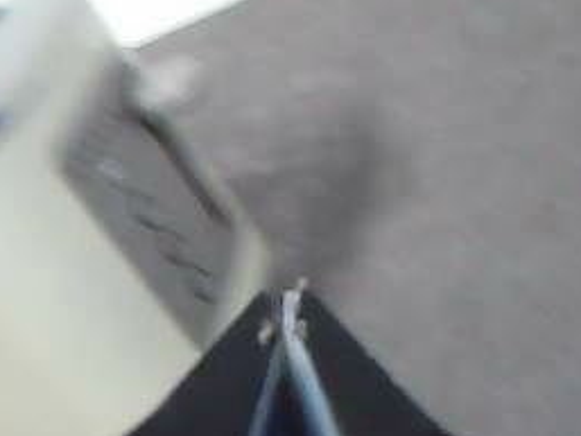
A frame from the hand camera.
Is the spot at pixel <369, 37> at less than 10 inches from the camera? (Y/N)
N.
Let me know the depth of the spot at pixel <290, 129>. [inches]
I'd say 24.7 inches.
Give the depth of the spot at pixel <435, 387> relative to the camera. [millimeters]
Estimated at 410 millimeters.
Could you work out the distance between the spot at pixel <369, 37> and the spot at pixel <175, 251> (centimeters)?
Roughly 30.0 centimeters.
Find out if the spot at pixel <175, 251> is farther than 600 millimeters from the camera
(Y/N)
N.
